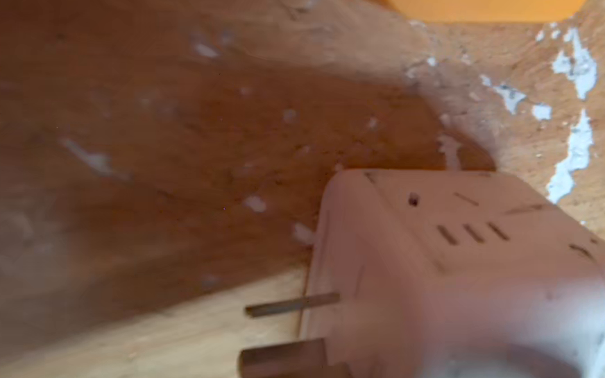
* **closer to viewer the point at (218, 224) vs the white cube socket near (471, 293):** white cube socket near (471, 293)
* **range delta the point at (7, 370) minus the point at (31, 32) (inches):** 1.1
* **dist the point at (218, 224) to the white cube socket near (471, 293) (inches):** 2.5
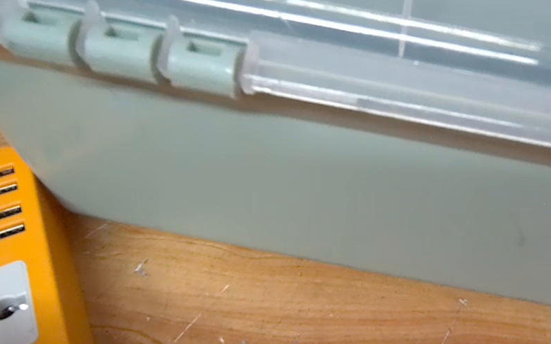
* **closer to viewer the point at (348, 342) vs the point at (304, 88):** point at (304, 88)
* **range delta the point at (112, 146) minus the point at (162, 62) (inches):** 2.4
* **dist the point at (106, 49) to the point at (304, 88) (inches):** 1.8
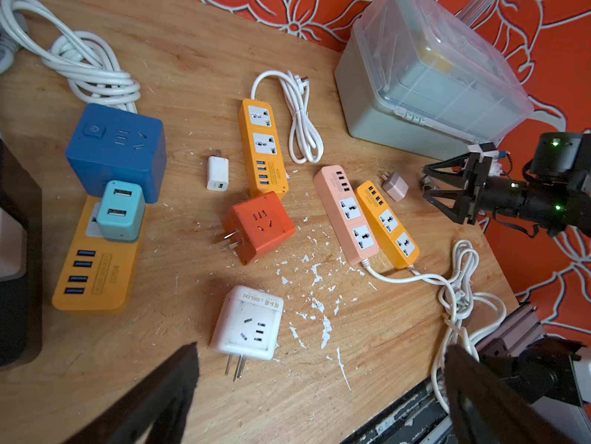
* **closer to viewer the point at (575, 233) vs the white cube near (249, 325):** white cube near (249, 325)
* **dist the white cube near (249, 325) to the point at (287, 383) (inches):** 4.1
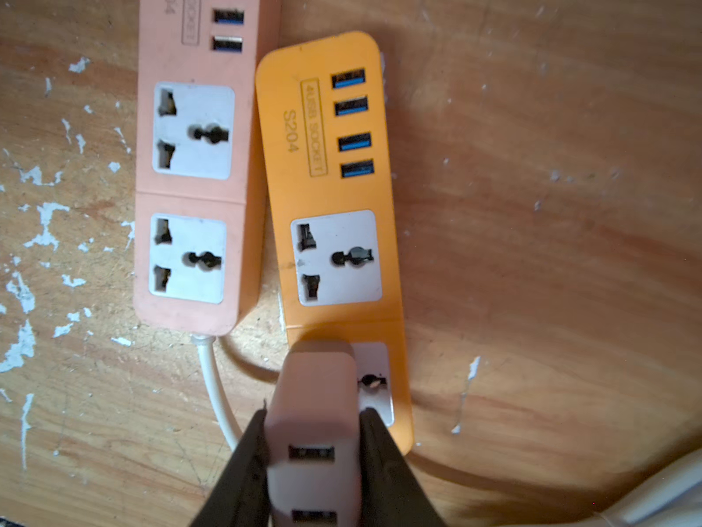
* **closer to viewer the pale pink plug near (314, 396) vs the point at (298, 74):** pale pink plug near (314, 396)
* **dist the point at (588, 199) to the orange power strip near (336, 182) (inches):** 4.9
